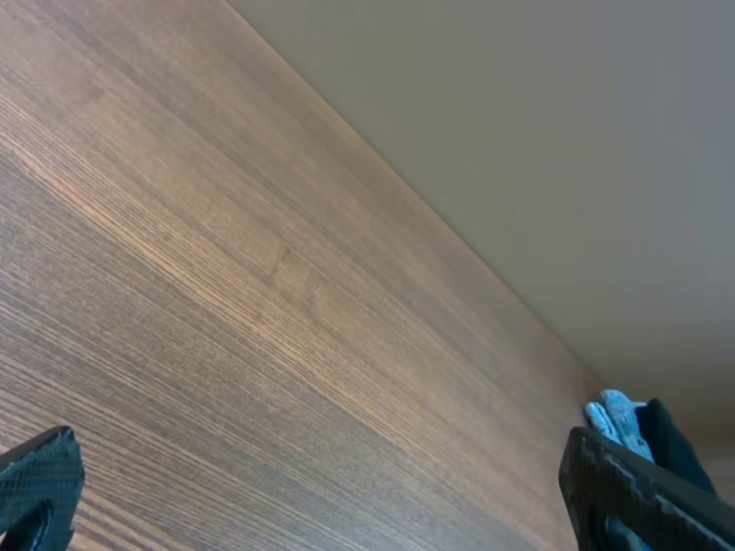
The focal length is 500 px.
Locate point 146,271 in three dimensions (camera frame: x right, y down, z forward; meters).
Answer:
(-0.123, -0.002, 0.267)

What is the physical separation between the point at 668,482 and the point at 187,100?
39.2cm

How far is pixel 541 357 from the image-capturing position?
2.291ft

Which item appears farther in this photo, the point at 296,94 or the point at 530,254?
the point at 530,254

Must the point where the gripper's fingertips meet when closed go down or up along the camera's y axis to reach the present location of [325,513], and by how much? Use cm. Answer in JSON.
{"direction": "down", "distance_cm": 10.1}

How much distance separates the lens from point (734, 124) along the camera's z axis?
0.555m

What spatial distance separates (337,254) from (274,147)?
11.3 centimetres

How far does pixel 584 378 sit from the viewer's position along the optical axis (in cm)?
79.9

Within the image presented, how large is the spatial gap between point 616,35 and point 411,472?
18.18 inches

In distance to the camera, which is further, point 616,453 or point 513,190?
point 513,190

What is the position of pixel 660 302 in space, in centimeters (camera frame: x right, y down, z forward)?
(40.9, 3.8, 72.9)

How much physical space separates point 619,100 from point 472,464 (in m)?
0.411

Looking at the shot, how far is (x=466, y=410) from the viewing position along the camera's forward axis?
46.2 centimetres

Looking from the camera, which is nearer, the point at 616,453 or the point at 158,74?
the point at 616,453

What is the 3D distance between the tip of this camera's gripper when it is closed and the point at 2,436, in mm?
157

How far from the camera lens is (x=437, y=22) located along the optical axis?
52.2cm

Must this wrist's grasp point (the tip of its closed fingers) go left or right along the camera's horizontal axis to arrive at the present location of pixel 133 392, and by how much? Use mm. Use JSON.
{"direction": "left", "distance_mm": 102}

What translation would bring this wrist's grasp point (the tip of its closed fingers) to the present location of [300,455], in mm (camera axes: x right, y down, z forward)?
(-30, 71, 192)

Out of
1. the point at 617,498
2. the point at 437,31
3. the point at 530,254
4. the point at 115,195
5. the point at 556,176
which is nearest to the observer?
the point at 617,498

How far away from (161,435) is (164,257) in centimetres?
10.5

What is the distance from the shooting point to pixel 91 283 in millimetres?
237

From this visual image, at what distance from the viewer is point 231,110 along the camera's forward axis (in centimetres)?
41.8

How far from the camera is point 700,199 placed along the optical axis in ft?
2.025

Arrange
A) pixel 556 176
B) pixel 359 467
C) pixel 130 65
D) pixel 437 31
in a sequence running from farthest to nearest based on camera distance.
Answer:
1. pixel 556 176
2. pixel 437 31
3. pixel 130 65
4. pixel 359 467

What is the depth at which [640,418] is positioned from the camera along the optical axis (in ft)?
2.458

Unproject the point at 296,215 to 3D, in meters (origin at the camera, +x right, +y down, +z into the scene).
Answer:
(-0.060, -0.050, 0.412)

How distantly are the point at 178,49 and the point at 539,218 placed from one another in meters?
0.475
